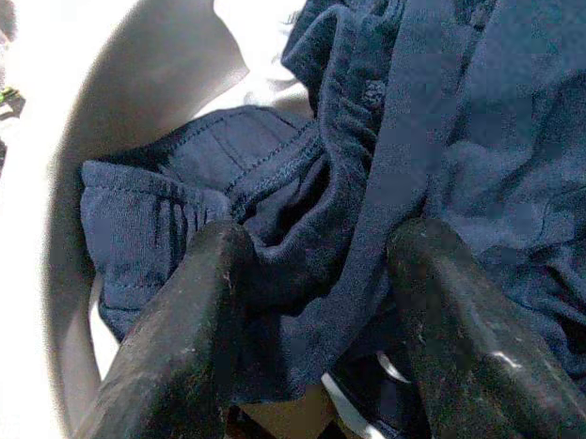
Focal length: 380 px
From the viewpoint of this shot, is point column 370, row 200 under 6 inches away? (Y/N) Y
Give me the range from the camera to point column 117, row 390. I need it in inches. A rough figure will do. 2 inches
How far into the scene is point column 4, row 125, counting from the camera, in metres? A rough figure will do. 0.60 metres
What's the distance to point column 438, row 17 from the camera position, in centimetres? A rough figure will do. 10 centimetres
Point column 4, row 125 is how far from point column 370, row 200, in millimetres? 704 millimetres
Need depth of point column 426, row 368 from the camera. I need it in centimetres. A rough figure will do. 7 centimetres
